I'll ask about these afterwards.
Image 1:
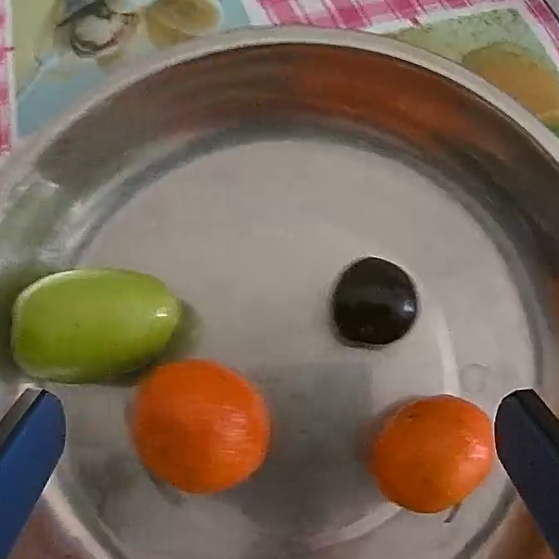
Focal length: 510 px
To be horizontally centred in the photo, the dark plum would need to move left.
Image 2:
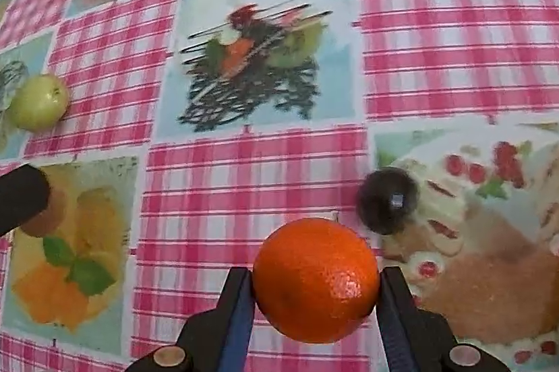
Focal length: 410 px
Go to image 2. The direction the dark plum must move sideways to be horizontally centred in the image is left.
